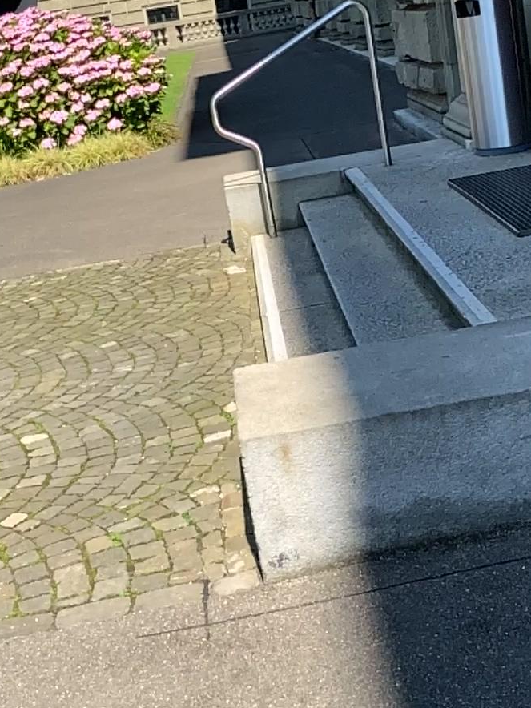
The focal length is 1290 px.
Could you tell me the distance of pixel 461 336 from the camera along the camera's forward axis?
12.1 ft

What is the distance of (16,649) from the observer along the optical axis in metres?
3.28

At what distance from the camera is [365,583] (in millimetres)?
3294

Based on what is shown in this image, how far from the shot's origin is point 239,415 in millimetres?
3466

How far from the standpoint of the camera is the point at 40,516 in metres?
4.20

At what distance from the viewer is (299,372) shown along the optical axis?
11.7 ft

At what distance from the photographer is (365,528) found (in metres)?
3.37

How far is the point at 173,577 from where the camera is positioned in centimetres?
374
